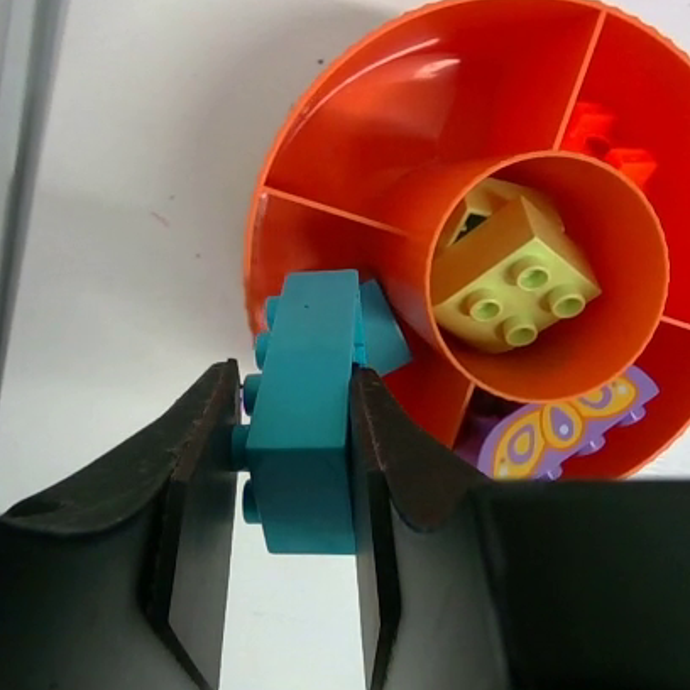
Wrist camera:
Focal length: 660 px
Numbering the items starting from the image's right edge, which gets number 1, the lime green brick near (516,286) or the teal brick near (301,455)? The lime green brick.
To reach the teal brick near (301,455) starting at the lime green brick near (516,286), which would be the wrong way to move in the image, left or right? Right.
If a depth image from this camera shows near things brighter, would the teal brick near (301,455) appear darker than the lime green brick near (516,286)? No.
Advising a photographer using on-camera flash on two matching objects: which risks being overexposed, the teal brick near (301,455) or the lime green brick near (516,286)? The teal brick.
